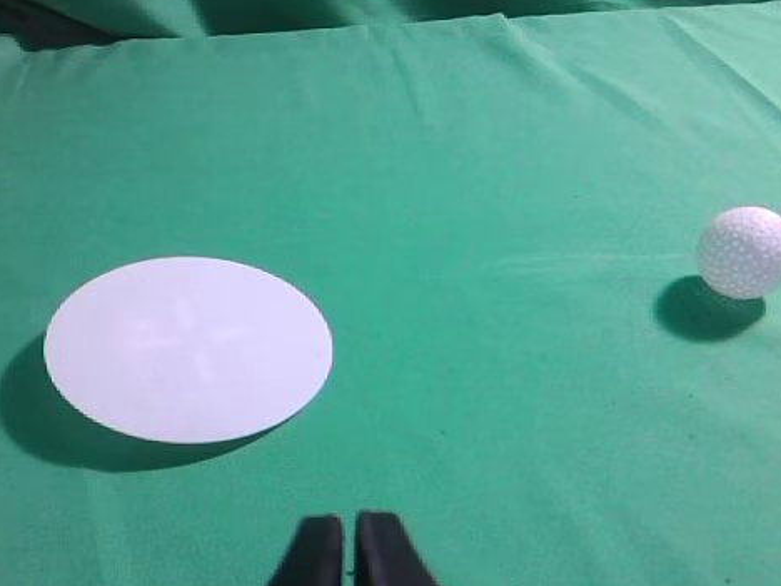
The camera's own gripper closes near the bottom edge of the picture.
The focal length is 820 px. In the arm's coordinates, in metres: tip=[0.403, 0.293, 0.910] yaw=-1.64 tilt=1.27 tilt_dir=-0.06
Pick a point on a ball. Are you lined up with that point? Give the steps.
Ball: pixel (746, 252)
Spot straight below the gripper: below the image
Gap right in the image ≈ 0.167 m
Gap up in the image ≈ 0.231 m
Image right, in the arm's axes = (cos(yaw), sin(yaw)) = (cos(-1.64), sin(-1.64)) = (-0.069, -0.998)
Image up, in the arm's axes = (-sin(yaw), cos(yaw)) = (0.998, -0.069)
Move = gap right × image right + gap up × image up = 0.167 × (-0.069, -0.998) + 0.231 × (0.998, -0.069) = (0.219, -0.183) m
New position = tip + move = (0.403, 0.293) + (0.219, -0.183) = (0.622, 0.110) m
Length of the move = √(0.219² + (-0.183)²) = 0.285 m
Lined up (within 0.02 m)? 0.285 ≥ 0.02, so no
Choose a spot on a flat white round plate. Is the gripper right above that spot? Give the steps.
Flat white round plate: pixel (191, 349)
Spot straight below the gripper: below the image
Gap right in the image ≈ -0.069 m
Gap up in the image ≈ 0.202 m
Image right, in the arm's axes = (cos(yaw), sin(yaw)) = (cos(-1.64), sin(-1.64)) = (-0.069, -0.998)
Image up, in the arm's axes = (-sin(yaw), cos(yaw)) = (0.998, -0.069)
Move = gap right × image right + gap up × image up = -0.069 × (-0.069, -0.998) + 0.202 × (0.998, -0.069) = (0.206, 0.055) m
New position = tip + move = (0.403, 0.293) + (0.206, 0.055) = (0.609, 0.348) m
Length of the move = √(0.206² + 0.055²) = 0.213 m
Lined up (within 0.02 m)? 0.213 ≥ 0.02, so no
